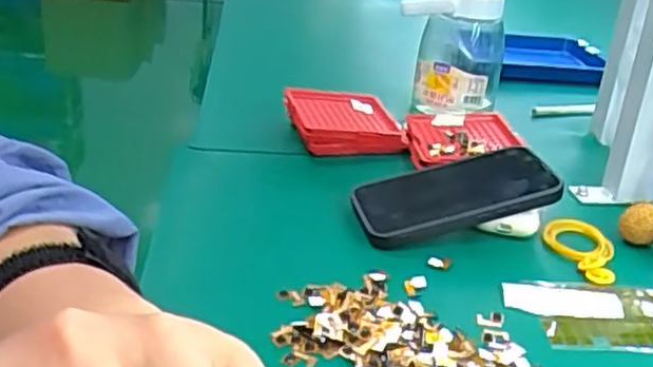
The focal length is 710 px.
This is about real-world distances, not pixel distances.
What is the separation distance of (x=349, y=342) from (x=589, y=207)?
312mm

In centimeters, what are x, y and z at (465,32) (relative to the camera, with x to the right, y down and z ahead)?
(15.6, -17.0, 78.4)

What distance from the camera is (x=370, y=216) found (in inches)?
21.29

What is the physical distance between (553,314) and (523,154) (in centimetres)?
15.6

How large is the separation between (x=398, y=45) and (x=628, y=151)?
60.0 centimetres

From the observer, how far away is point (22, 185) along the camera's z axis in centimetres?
30.0

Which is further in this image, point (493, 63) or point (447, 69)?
point (493, 63)

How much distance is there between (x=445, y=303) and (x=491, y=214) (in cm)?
8.8

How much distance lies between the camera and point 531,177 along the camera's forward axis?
55.4cm

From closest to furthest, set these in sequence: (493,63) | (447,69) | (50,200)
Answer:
(50,200) → (447,69) → (493,63)

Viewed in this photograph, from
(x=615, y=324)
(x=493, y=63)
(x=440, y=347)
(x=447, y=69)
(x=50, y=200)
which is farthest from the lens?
(x=493, y=63)

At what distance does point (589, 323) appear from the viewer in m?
0.470

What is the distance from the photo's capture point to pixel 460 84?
2.420 feet

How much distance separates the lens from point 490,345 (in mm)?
435

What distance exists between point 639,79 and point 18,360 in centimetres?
59.6

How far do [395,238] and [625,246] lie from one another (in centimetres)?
20.2

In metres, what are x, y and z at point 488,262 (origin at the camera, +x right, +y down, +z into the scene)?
(0.123, 0.059, 0.529)

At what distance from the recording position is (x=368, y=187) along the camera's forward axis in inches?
22.66

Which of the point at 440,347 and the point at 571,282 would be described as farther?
the point at 571,282

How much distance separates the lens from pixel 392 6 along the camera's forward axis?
48.68 inches

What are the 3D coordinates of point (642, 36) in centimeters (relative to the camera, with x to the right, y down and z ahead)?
(28.7, -13.3, 62.9)

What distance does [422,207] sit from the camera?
54.4 cm
